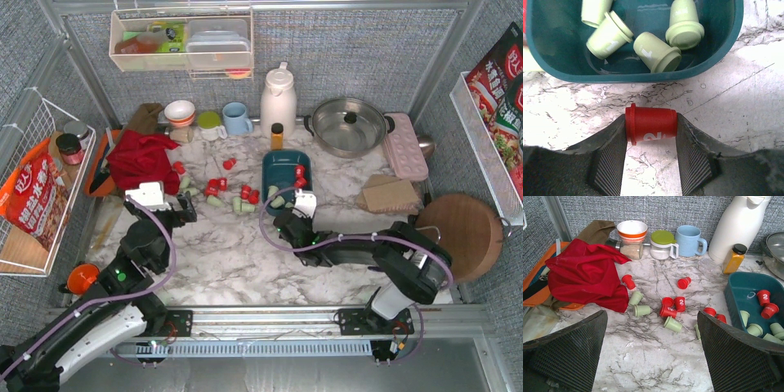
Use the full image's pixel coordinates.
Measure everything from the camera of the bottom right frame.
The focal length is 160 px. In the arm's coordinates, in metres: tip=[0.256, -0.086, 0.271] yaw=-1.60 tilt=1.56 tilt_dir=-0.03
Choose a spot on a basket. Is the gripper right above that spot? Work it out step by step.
Basket: at (735, 302)
Spot straight below the gripper: (643, 377)
Gap right in the image ~ 0.236 m
Gap up in the image ~ 0.172 m
Image right, in the arm's axes = (cos(yaw), sin(yaw)) = (cos(-1.60), sin(-1.60)) = (-0.029, -1.000)
Image up, in the arm's axes = (-sin(yaw), cos(yaw)) = (1.000, -0.029)
Move = gap right * image right + gap up * image up = 0.236 * (-0.029, -1.000) + 0.172 * (1.000, -0.029) = (0.165, -0.241) m
Goal = tip + move = (0.256, -0.086) + (0.165, -0.241) = (0.421, -0.327) m
Length of the move = sqrt(0.165**2 + (-0.241)**2) = 0.292 m
Lined up (within 0.02 m)? 0.292 >= 0.02, so no
